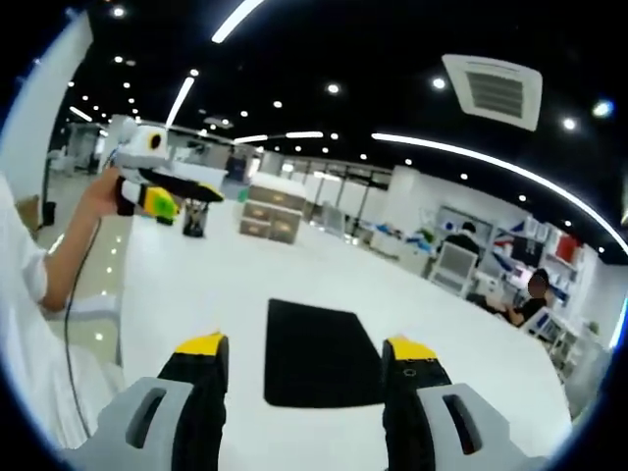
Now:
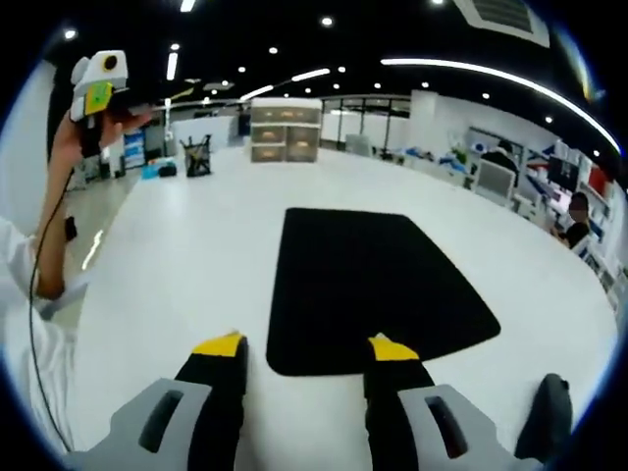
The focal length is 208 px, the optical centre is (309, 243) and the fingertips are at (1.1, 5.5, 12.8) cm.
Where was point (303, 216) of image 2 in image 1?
[282, 307]
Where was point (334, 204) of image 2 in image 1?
[305, 298]
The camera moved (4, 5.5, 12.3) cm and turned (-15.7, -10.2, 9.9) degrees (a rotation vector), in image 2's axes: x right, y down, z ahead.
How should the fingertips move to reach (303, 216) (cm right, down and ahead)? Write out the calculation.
Same point in image 1: (282, 307)
Lens distortion: too large to triangulate
Estimated depth ≈ 29.2 cm
Right of the camera = (x − centre x) × depth / focal length = (303 − 309) × 29.2 / 208 = -0.8 cm
Down from the camera = (y − centre y) × depth / focal length = (216 − 243) × 29.2 / 208 = -3.8 cm
Offset = (right, down, depth) − fingertips = (-0.8, -3.8, 29.2) − (1.1, 5.5, 12.8) = (-1.9, -9.3, 16.4) cm
Is that point where the fingertips would close? no
